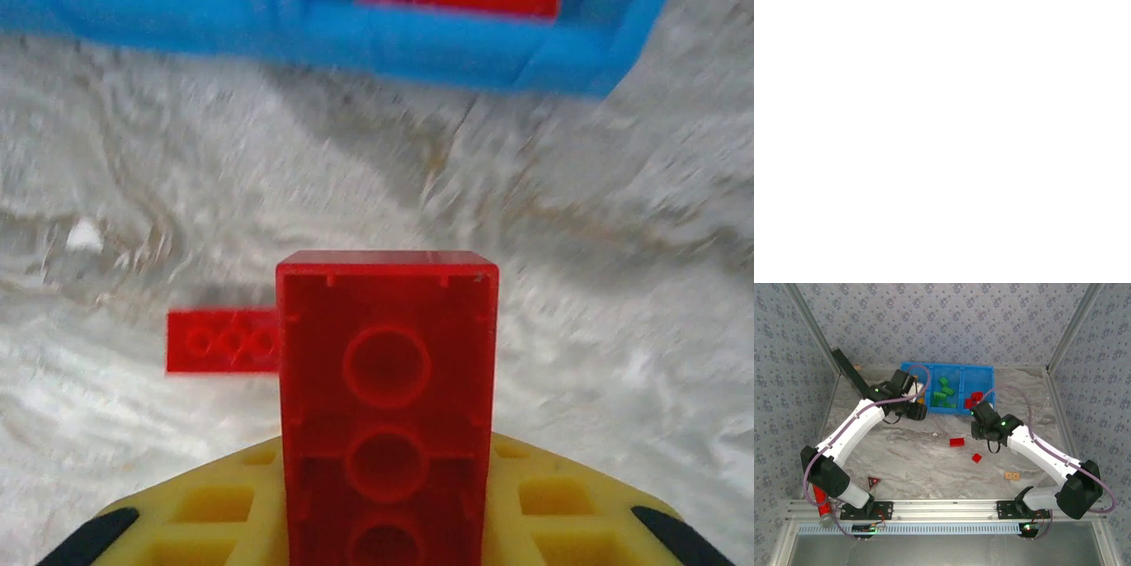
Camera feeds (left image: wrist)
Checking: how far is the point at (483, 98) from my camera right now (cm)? Roughly 24.6 centimetres.
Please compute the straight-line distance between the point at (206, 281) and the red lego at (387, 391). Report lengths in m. Roughly 0.205 metres.
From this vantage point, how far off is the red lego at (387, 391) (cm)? Roughly 6.7 centimetres.
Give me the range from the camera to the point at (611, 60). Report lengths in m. Roughly 0.188 metres.
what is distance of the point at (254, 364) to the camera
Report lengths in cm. Roughly 22.3 centimetres.
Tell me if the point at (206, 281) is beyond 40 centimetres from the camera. Nope.
